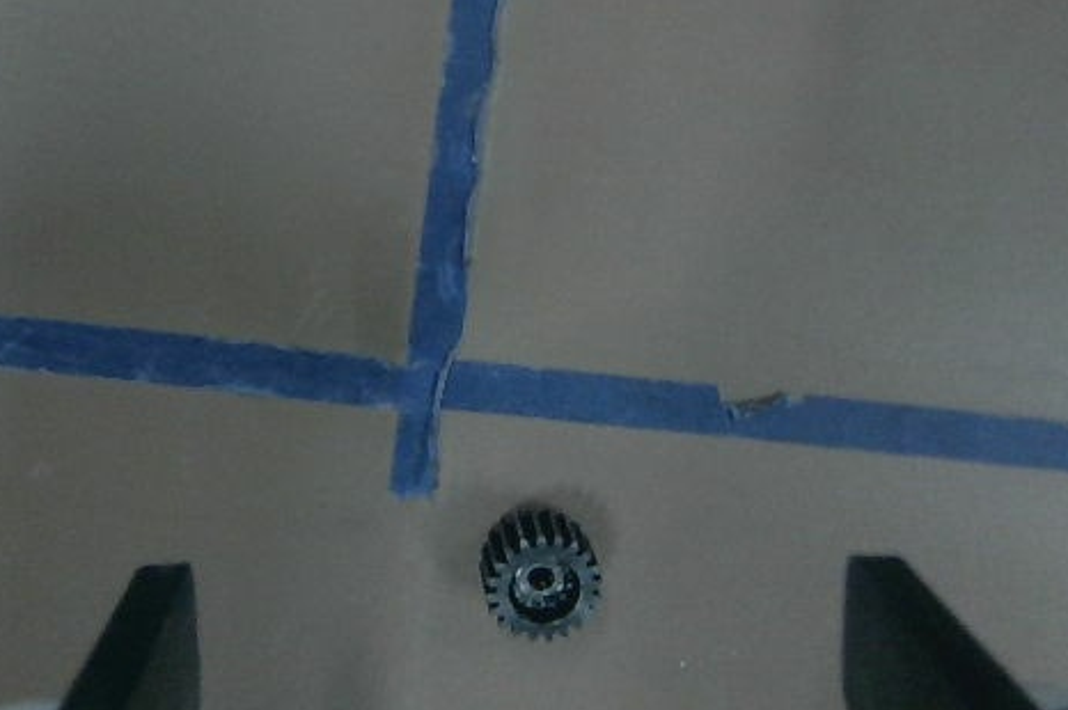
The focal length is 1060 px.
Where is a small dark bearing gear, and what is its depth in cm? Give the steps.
Pixel: (539, 562)
Endpoints: (518, 509), (560, 635)
Span in the image = √((560 - 518)² + (635 - 509)²) = 133 px
Physical span ≈ 2.4 cm
Depth = focal length · physical span / span in the image = 1060 · 2.4 / 133 = 19.1 cm
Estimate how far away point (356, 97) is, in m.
0.194
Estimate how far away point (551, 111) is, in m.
0.195
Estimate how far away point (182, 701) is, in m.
0.139
